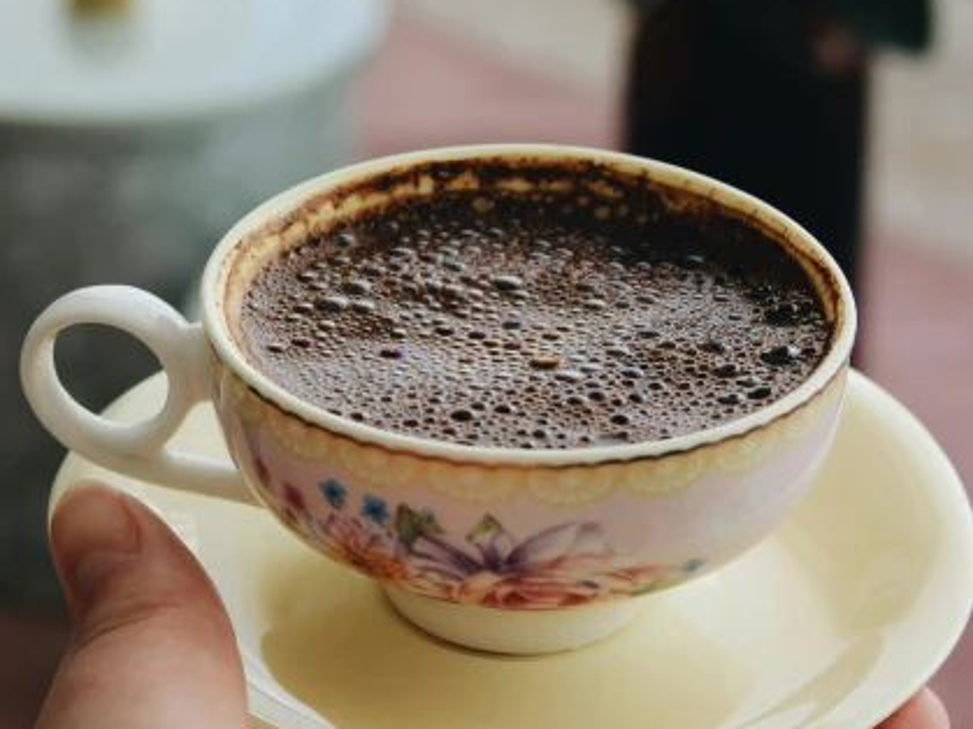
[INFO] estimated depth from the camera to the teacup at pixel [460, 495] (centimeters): 42.2
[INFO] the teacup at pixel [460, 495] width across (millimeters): 64
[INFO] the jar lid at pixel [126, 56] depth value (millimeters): 684
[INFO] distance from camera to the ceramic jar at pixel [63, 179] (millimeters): 674
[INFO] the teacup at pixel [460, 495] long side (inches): 4.1
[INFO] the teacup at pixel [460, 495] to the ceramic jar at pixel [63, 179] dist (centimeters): 26.7
